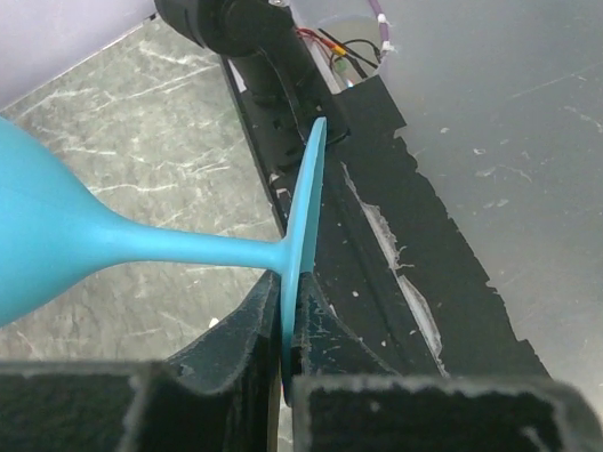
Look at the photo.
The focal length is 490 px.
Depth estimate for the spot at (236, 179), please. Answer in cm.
43.9
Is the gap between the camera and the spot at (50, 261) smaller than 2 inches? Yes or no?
No
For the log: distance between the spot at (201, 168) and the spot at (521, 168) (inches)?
10.8
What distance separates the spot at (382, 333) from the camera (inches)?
12.8
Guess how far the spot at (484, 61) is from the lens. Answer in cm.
39.4
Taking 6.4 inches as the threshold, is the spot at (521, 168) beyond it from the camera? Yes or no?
Yes
